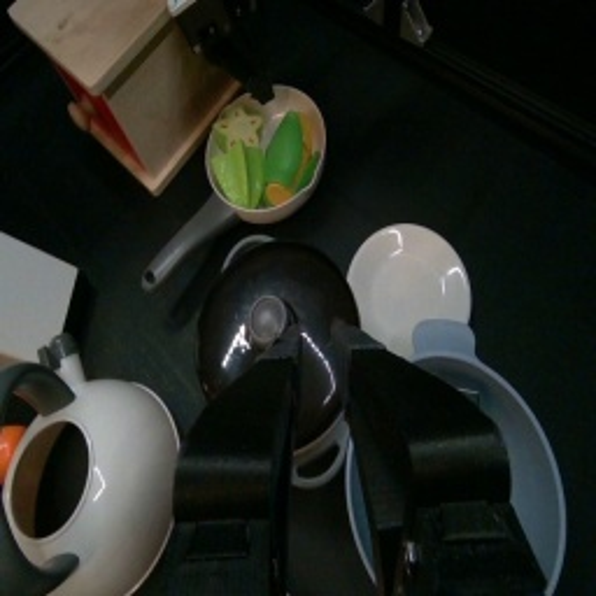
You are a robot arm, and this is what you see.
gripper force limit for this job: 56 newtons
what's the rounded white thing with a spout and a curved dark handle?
a kettle
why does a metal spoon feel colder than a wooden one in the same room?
metal conducts heat away from your hand faster than wood does.
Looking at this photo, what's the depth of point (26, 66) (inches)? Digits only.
21.8
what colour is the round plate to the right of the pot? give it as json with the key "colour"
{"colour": "white"}
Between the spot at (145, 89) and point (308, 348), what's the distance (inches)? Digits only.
10.6
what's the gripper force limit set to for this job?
the gripper force limit is 56 newtons.
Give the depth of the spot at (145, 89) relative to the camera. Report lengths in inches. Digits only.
14.3
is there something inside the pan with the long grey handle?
yes, there is
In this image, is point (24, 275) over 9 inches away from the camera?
yes
